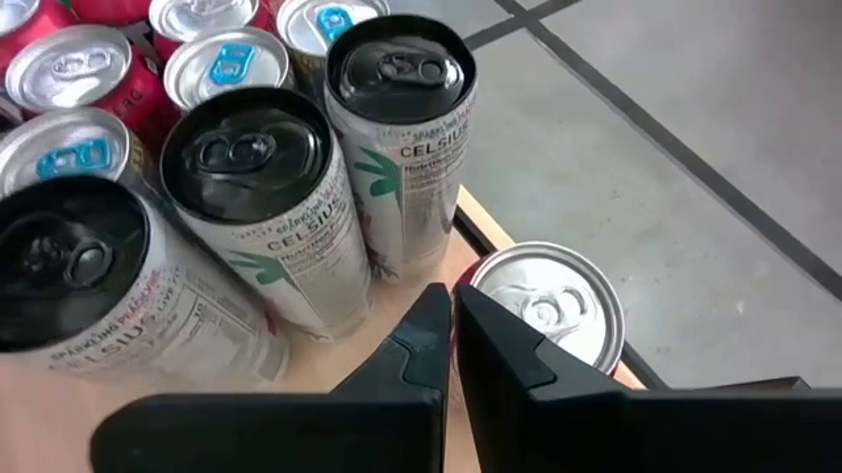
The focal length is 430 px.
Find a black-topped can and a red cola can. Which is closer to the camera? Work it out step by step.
Black-topped can: at (124, 310), depth ~ 11.3 cm
Red cola can: at (80, 70), depth ~ 19.3 cm
Comparison: 11.3 < 19.3
Answer: black-topped can
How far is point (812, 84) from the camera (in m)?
1.545
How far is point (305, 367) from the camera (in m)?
0.254
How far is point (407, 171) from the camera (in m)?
0.161
